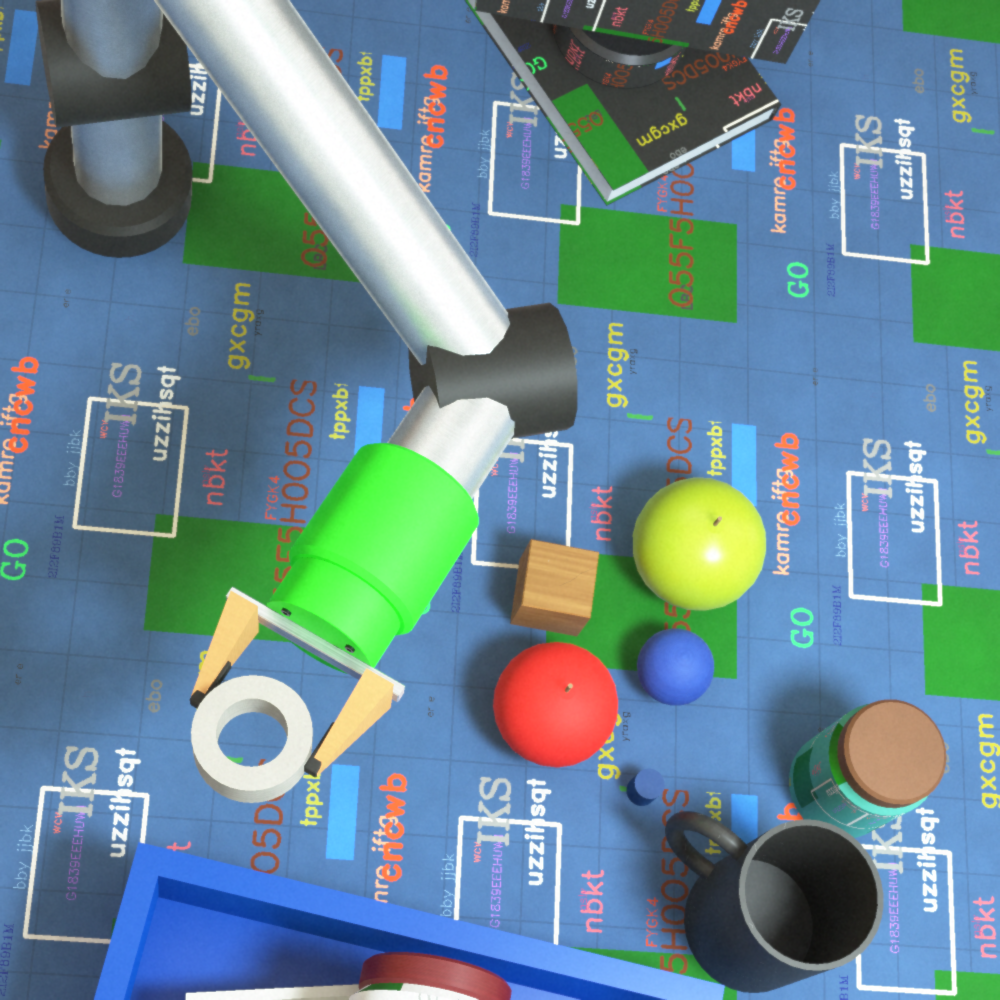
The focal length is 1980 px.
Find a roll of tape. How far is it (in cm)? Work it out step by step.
Position in the image: (244, 701)
Opposite edges: (246, 676), (258, 801)
Apparent span = sqrt((258 - 246)**2 + (801 - 676)**2) = 126 px
Real span ~ 5.7 cm
Distance from the camera = focal length * real span / apparent span = 1980 * 5.7 / 126 = 89.6 cm
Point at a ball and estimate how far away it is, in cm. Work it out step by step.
Position in the image: (675, 667)
Opposite edges: (637, 666), (713, 666)
Apparent span = 713 - 637 = 76 px
Real span ~ 4.2 cm
Distance from the camera = focal length * real span / apparent span = 1980 * 4.2 / 76 = 109.4 cm
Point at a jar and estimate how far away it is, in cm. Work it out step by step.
Position in the image: (868, 767)
Opposite edges: (840, 718), (894, 818)
Apparent span = sqrt((894 - 840)**2 + (818 - 718)**2) = 114 px
Real span ~ 5.9 cm
Distance from the camera = focal length * real span / apparent span = 1980 * 5.9 / 114 = 102.5 cm
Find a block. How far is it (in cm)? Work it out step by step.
Position in the image: (554, 587)
Opposite edges: (548, 630), (562, 545)
Apparent span = sqrt((562 - 548)**2 + (630 - 545)**2) = 86 px
Real span ~ 5.0 cm
Distance from the camera = focal length * real span / apparent span = 1980 * 5.0 / 86 = 115.1 cm
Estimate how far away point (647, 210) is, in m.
1.22
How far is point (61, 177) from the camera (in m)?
1.13
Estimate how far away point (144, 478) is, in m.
1.11
